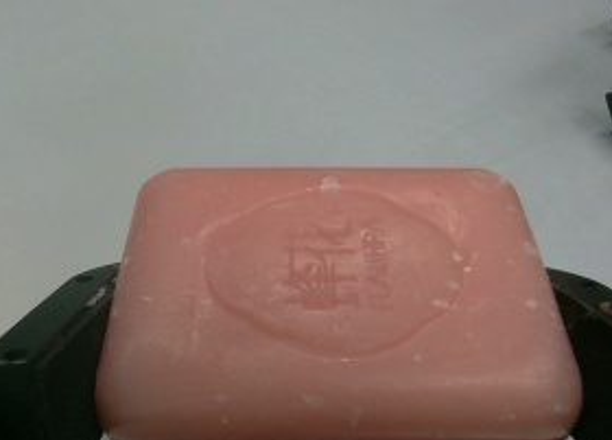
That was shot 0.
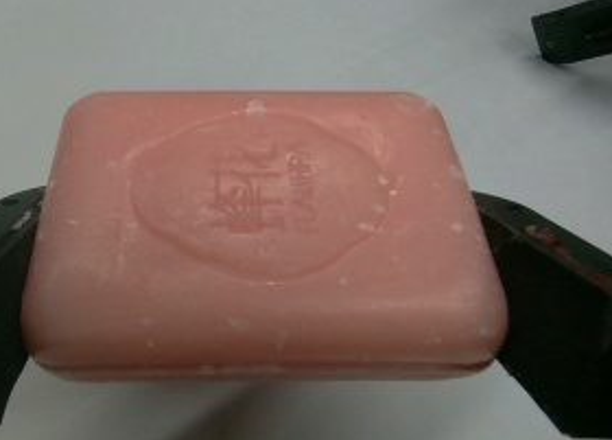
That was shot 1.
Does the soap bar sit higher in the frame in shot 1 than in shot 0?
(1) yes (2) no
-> (1) yes
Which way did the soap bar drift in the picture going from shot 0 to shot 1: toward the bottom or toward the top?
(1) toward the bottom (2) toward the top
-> (2) toward the top
